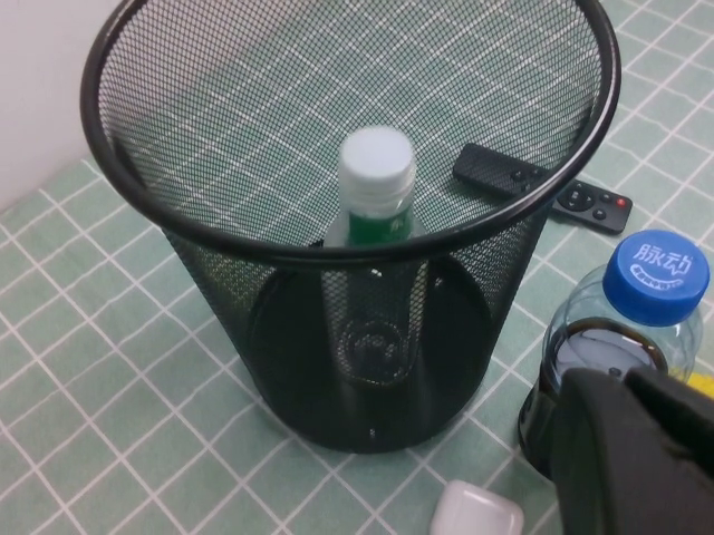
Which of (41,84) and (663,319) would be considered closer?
(663,319)

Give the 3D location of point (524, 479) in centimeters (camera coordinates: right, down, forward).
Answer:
(11.3, 13.4, 44.6)

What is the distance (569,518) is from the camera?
10.8 centimetres

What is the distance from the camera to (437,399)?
42.5 centimetres

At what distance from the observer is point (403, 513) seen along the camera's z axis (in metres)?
0.441

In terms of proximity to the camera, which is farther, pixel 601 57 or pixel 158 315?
pixel 158 315

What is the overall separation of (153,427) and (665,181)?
1.487ft

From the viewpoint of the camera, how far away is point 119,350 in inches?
20.75

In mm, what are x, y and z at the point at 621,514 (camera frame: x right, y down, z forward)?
(27, 24, 68)

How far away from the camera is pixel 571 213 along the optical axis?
55.0 centimetres

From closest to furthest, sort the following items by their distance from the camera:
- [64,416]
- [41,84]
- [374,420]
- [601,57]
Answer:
[601,57] < [374,420] < [64,416] < [41,84]

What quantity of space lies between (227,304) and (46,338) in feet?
0.915

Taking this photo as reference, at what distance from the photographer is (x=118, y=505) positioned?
46.0 cm

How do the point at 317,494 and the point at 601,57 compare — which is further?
the point at 317,494

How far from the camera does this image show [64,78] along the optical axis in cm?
59.9

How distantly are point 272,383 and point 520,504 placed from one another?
7.05 inches

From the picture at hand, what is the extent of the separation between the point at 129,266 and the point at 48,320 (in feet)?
0.249

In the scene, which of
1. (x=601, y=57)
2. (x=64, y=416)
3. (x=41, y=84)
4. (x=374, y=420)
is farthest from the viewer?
(x=41, y=84)

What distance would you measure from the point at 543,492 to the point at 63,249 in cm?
43.5

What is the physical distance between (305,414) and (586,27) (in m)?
0.277

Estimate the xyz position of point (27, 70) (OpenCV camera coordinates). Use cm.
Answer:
(-27.2, -17.3, 56.8)

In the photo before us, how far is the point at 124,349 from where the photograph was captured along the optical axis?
20.76 inches

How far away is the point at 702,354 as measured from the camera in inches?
18.92
